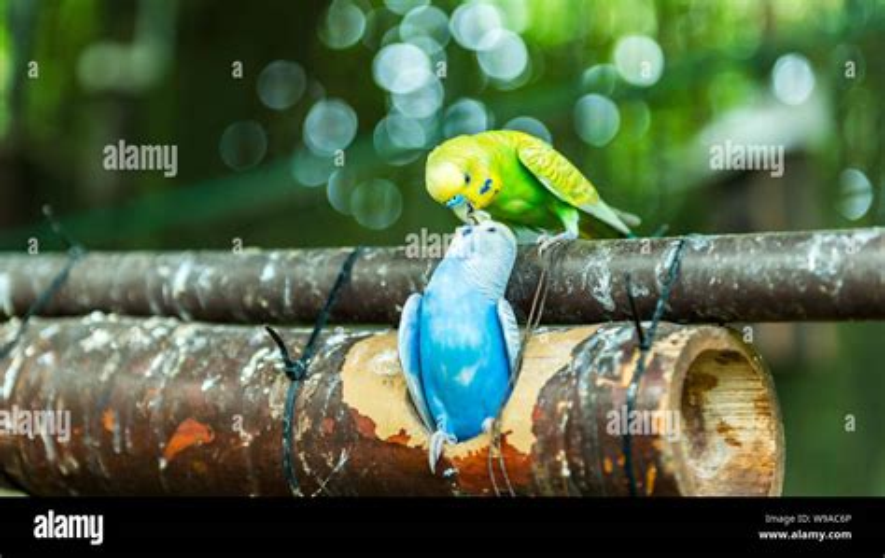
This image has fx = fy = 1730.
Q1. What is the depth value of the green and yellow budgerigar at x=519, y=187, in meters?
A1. 1.051 m

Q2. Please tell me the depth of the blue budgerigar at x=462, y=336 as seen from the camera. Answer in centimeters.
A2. 97.6 cm

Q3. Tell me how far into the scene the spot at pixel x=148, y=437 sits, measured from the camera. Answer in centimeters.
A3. 111.2 cm

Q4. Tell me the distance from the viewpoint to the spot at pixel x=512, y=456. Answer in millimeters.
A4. 967 mm

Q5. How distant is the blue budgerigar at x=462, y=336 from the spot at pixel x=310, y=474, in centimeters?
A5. 14.1 cm

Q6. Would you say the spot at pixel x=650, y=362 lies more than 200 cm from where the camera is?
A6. nope

